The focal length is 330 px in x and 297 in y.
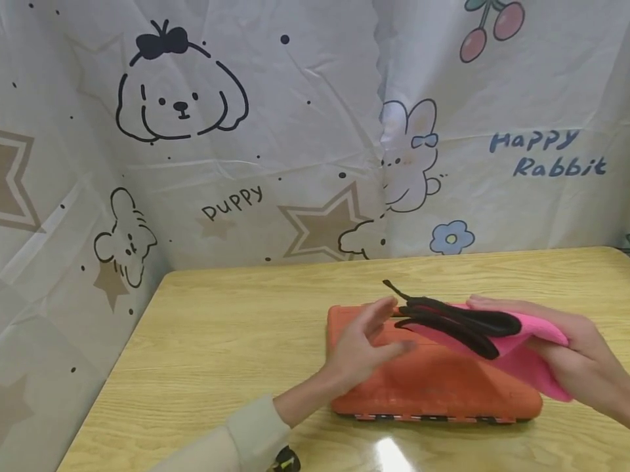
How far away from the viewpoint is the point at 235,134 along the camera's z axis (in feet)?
1.901

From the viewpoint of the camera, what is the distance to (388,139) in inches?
23.68

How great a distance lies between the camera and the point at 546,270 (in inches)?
27.46

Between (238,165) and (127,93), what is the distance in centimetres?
22.3

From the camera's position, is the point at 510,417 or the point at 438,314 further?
the point at 510,417

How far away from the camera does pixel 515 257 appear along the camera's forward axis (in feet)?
2.402

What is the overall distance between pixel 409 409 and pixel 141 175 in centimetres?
63.8

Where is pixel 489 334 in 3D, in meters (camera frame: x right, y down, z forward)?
(0.155, 0.098, 0.307)

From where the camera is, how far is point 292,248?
73.2 cm

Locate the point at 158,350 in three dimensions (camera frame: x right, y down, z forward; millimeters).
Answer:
(-293, 239, 586)

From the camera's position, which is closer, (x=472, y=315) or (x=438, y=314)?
(x=472, y=315)

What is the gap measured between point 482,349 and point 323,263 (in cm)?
47.6

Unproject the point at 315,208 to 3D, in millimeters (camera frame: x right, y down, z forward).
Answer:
(-1, -62, 672)

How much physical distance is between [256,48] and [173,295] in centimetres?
56.2

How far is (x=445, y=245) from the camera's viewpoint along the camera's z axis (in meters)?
0.754

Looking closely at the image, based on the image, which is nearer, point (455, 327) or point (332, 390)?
point (455, 327)

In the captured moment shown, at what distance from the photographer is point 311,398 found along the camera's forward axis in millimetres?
373

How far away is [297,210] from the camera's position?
2.209ft

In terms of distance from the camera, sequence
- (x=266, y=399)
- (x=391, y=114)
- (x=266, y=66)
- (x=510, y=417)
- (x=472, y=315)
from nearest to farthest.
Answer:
(x=472, y=315) < (x=266, y=399) < (x=510, y=417) < (x=266, y=66) < (x=391, y=114)

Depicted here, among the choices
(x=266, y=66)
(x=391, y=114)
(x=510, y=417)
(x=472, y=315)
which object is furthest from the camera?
(x=391, y=114)

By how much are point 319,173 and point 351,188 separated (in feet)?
0.243

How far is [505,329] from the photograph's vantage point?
29.4 centimetres

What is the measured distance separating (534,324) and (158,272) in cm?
73.6
